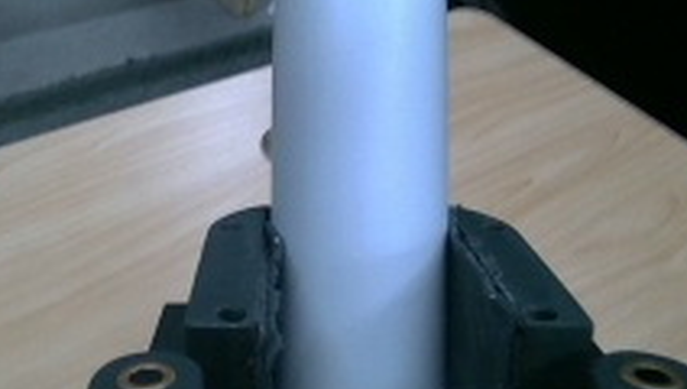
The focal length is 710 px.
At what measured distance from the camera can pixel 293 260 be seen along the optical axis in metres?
0.091

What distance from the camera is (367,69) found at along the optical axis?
0.090m

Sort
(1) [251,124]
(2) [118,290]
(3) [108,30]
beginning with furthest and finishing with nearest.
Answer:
1. (3) [108,30]
2. (1) [251,124]
3. (2) [118,290]

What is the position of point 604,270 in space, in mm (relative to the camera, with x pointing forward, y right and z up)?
(412, 147, -44)

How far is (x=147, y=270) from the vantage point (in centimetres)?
35.7

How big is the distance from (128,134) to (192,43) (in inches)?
48.63

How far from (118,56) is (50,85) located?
0.574ft

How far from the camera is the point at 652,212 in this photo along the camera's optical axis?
45.9 centimetres

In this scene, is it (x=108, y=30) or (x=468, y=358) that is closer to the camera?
(x=468, y=358)

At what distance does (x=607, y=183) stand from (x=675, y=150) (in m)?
0.076

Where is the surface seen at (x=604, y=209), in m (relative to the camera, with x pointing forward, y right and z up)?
(0.453, 0.161, -0.010)

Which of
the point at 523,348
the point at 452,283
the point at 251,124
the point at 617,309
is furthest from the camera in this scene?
the point at 251,124

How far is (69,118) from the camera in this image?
1354 mm

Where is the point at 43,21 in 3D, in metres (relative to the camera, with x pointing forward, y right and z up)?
(1.577, -0.690, 0.398)

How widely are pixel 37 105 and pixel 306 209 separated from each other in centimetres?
142.2

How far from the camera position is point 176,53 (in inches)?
61.85

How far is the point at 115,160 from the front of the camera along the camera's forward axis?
0.414 m

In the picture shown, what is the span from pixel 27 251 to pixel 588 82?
0.423m

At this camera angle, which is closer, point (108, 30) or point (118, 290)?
point (118, 290)

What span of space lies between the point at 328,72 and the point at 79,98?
1428mm

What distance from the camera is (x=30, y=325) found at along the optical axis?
321mm

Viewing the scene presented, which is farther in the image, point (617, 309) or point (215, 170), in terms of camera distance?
point (215, 170)

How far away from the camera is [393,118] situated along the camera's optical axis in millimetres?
92
